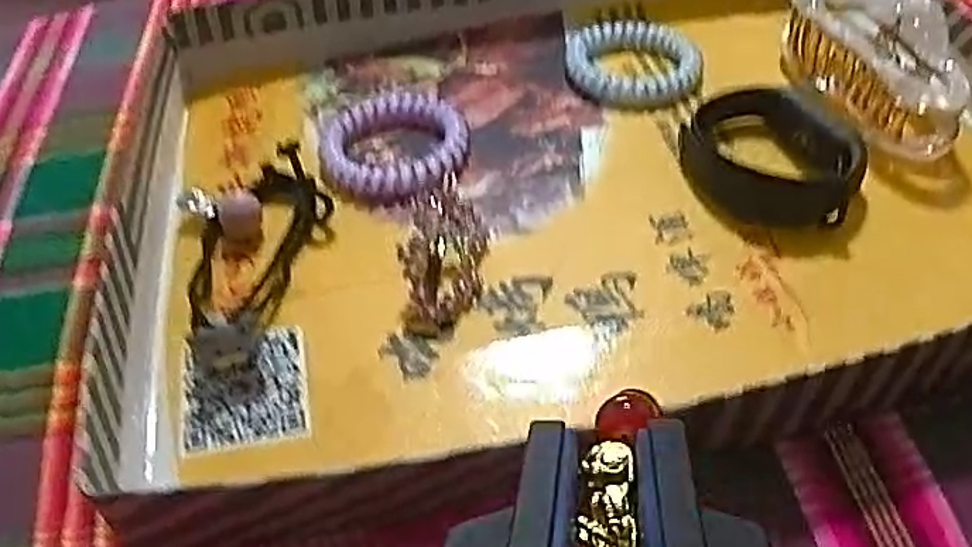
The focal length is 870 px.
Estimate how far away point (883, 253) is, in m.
0.280
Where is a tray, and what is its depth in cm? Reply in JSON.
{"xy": [962, 266], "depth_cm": 27.8}
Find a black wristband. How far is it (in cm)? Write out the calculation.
Pixel: (821, 139)
Edge pixels: (679, 155), (866, 159)
Span in pixels = √((866 - 679)² + (159 - 155)²) = 187 px
Actual span ≈ 6.4 cm
Distance = focal length · actual span / span in pixels = 870 · 6.4 / 187 = 29.8 cm
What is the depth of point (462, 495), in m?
0.199
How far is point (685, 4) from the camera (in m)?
0.387
